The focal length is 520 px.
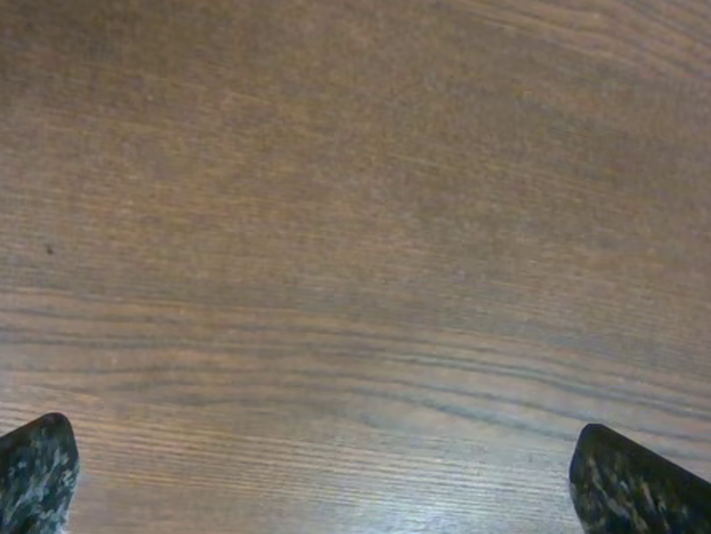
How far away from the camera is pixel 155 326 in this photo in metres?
0.19

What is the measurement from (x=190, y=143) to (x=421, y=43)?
0.321 feet

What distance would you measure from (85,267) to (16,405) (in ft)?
0.18

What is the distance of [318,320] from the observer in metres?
0.20

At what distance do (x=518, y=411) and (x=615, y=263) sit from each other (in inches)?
3.08

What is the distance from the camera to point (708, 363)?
0.809ft

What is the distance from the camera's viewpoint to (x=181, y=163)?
0.19m

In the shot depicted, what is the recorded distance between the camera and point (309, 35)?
19.5cm

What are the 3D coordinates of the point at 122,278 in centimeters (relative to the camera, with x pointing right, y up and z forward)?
(-8.5, -0.4, 18.5)

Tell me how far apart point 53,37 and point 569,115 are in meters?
0.20

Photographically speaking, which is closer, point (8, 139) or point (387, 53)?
point (8, 139)

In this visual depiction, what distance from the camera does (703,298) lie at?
24.4 centimetres

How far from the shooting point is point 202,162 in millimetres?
189

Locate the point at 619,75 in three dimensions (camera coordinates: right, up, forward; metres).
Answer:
(0.114, 0.082, 0.227)

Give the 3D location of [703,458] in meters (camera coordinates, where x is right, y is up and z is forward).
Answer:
(0.164, -0.090, 0.250)

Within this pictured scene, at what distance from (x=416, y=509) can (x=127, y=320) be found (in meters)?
0.14

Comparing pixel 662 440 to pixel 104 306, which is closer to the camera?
pixel 104 306

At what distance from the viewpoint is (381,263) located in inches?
8.16

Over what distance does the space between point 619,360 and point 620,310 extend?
0.02m

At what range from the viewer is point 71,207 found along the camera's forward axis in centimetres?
18.0

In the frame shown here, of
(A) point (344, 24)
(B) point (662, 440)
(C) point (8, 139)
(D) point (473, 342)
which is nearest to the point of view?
(C) point (8, 139)

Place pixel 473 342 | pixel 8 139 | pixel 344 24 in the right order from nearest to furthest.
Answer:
pixel 8 139, pixel 344 24, pixel 473 342
